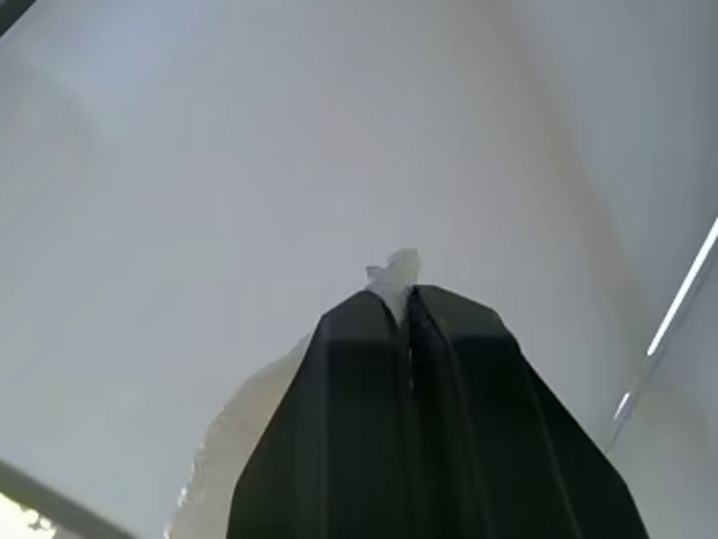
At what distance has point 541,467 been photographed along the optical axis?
2.68 inches

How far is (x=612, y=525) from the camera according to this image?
66 millimetres

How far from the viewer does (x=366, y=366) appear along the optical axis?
3.13 inches

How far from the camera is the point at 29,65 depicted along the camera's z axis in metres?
0.67

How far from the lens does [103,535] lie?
79.3cm

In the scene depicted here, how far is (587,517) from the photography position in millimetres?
65

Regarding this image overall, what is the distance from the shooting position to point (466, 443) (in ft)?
0.23

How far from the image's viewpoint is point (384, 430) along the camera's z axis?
7.2cm

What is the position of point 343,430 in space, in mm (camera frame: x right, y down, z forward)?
(-1, 14, 71)

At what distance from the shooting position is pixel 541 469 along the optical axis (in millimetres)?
68

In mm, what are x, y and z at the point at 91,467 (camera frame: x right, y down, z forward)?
(-264, 195, 773)

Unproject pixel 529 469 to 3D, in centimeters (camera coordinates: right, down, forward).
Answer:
(1.4, 1.7, 6.8)
